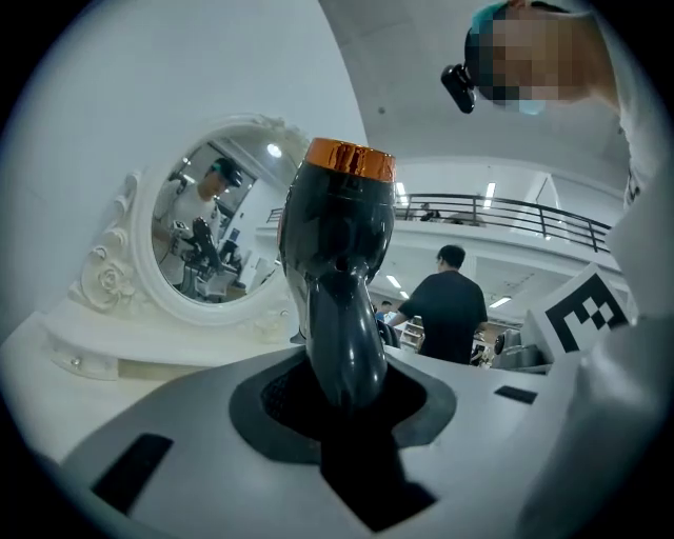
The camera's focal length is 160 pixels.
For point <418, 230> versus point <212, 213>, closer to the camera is point <212, 213>.
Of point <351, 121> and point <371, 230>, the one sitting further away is point <351, 121>.
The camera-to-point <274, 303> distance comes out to 54 cm.
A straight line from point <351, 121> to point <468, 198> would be 293 cm long.
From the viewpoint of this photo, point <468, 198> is 237 cm away.
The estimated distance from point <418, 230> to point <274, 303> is 259 cm.
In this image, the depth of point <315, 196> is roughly 9 cm.
